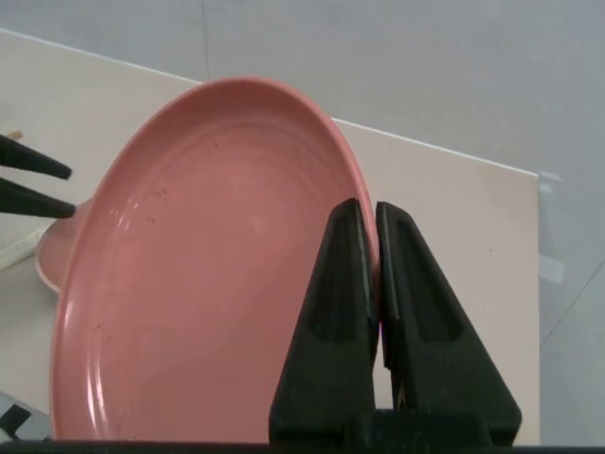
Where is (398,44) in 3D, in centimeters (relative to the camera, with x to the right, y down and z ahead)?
(14.6, -27.6, 60.7)

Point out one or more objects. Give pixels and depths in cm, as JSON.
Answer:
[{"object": "plate", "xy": [189, 278], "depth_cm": 17.8}]

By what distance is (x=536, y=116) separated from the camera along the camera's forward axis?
1.899ft

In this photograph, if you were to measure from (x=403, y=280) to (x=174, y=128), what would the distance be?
0.439 ft

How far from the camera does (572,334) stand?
791 mm

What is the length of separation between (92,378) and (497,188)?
0.615 meters

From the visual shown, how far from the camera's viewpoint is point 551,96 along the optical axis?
0.554 m

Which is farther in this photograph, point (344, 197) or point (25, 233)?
point (25, 233)

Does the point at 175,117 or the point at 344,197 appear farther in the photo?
the point at 175,117

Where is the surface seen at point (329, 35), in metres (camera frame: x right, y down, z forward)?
(0.043, -0.304, 0.647)

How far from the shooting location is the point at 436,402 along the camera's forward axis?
0.217ft

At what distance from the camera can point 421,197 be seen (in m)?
0.606

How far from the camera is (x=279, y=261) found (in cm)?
15.0

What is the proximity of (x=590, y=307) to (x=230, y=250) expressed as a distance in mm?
821

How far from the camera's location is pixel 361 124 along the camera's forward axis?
71.9 centimetres

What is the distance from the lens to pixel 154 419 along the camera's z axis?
161 millimetres

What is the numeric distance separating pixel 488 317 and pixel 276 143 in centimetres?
38.4

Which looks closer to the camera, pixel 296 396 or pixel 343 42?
pixel 296 396
